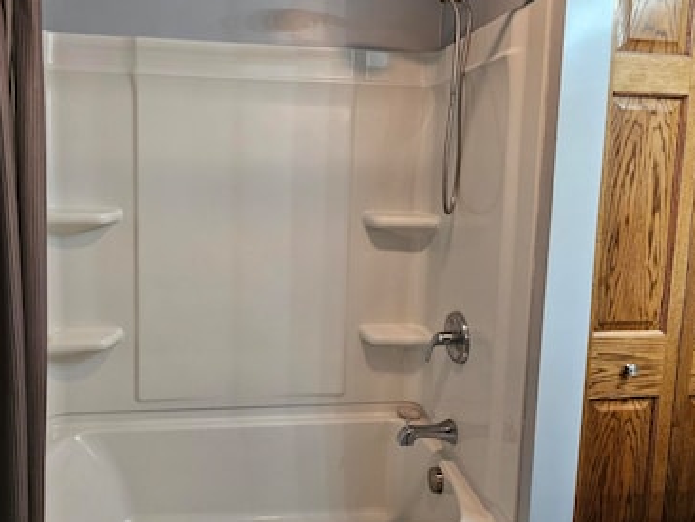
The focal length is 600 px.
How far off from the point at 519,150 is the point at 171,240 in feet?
4.27

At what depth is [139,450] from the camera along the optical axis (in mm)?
2308

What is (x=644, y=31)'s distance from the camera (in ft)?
5.06

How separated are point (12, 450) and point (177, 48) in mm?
1423

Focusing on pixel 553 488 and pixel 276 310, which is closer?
pixel 553 488

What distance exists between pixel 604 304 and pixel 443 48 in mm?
1203

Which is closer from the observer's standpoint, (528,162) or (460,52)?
(528,162)

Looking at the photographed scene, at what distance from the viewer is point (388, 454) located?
247 centimetres

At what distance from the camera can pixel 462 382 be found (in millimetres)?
2052

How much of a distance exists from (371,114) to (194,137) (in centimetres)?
69

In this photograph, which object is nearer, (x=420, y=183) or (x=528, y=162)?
(x=528, y=162)

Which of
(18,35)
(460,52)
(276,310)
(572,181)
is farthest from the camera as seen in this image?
(276,310)

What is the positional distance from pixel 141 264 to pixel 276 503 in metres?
1.08

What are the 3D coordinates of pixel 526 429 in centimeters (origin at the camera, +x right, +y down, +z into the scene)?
(47, 44, 166)

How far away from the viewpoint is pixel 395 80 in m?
2.32

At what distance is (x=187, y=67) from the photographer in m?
2.13

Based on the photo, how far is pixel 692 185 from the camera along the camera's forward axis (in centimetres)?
163

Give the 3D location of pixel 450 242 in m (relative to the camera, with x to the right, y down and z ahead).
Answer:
(0.37, -0.07, 2.19)

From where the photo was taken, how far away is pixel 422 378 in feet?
8.04

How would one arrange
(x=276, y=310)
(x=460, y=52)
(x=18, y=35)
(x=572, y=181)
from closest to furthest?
(x=18, y=35)
(x=572, y=181)
(x=460, y=52)
(x=276, y=310)

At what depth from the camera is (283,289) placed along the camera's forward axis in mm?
2383

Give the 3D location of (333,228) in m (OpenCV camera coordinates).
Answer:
(-0.06, -0.13, 2.38)

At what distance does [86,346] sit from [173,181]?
26.7 inches
